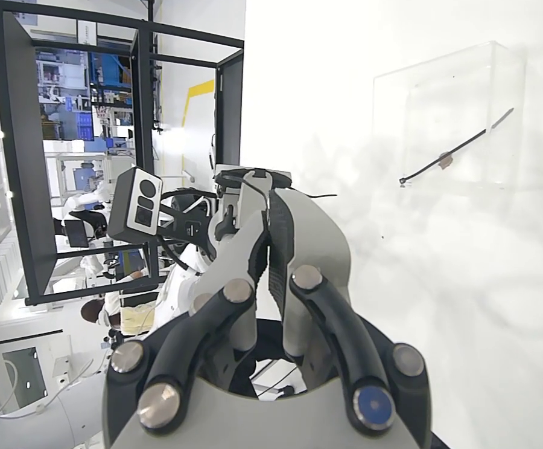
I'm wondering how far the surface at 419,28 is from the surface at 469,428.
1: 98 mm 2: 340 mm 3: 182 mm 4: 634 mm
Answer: 2: 340 mm
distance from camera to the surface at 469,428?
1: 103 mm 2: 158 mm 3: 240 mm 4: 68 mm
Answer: 3: 240 mm
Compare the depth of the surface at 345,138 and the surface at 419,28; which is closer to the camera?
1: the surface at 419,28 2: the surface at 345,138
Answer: 1: the surface at 419,28
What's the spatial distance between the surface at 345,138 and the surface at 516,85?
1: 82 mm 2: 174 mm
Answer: 2: 174 mm
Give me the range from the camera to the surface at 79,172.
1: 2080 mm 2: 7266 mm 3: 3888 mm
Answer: 3: 3888 mm
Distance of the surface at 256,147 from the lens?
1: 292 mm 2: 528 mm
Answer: 2: 528 mm
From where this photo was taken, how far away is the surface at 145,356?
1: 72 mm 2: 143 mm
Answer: 1: 72 mm
